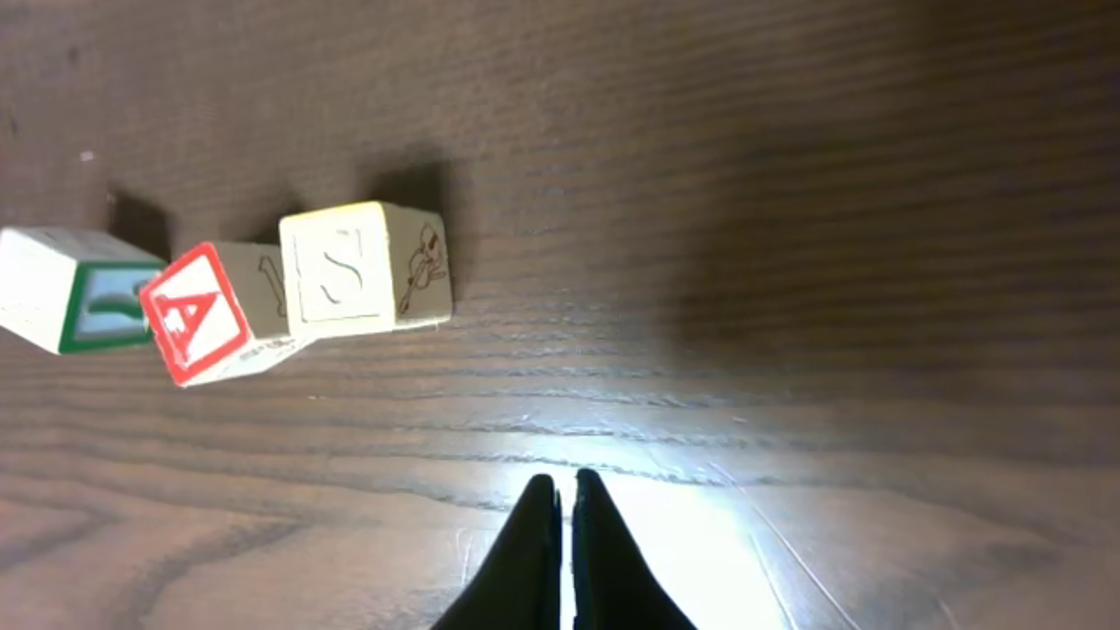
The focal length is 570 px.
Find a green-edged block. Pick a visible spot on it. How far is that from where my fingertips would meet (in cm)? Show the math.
Where the fingertips would meet: at (553, 521), depth ≈ 9.5 cm
Green-edged block: at (107, 322), depth ≈ 17.4 cm
Forward = object depth − fingertip depth = 17.4 − 9.5 = 7.9 cm
Right of the fingertips ≈ -13.8 cm
Down from the fingertips ≈ -3.2 cm
Straight-line distance = √(forward² + right² + down²) = √(7.9² + (-13.8)² + (-3.2)²) = 16.2 cm
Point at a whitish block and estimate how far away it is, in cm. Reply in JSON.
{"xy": [216, 307], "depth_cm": 14.4}
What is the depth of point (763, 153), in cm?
13.5
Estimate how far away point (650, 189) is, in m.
0.14
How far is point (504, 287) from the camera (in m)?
0.15
